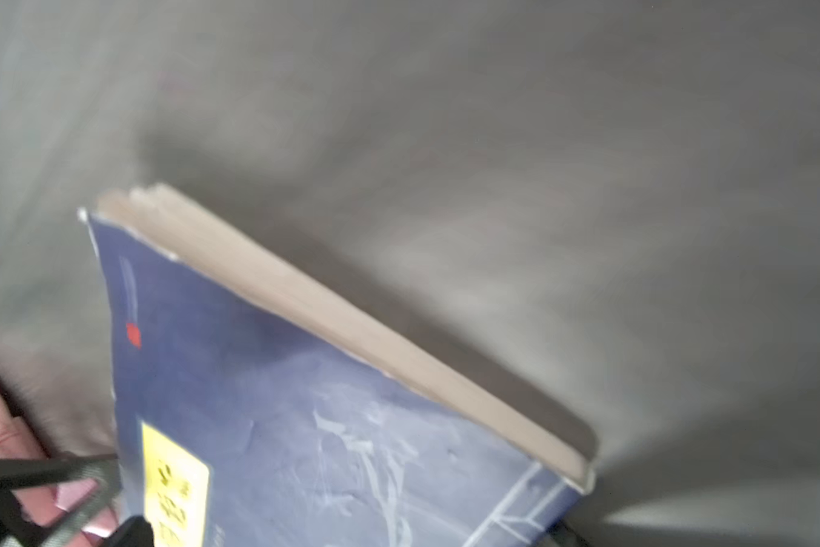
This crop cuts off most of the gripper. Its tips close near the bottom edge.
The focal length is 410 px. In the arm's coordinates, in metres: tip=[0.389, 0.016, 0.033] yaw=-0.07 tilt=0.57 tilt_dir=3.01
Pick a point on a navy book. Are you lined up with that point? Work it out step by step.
Navy book: pixel (340, 487)
Going straight down, the gripper lands at: (389, 515)
Gap right in the picture ~ -0.014 m
Gap up in the picture ~ 0.001 m
Picture right, in the arm's axes = (cos(yaw), sin(yaw)) = (cos(-0.07), sin(-0.07)) = (0.998, -0.070)
Picture up, in the arm's axes = (-sin(yaw), cos(yaw)) = (0.070, 0.998)
Move = gap right * picture right + gap up * picture up = -0.014 * (0.998, -0.070) + 0.001 * (0.070, 0.998) = (-0.014, 0.002) m
New position = tip + move = (0.389, 0.016) + (-0.014, 0.002) = (0.375, 0.018) m
Distance to move = sqrt((-0.014)**2 + 0.002**2) = 0.014 m
Lined up (within 0.02 m)? 0.014 < 0.02, so yes
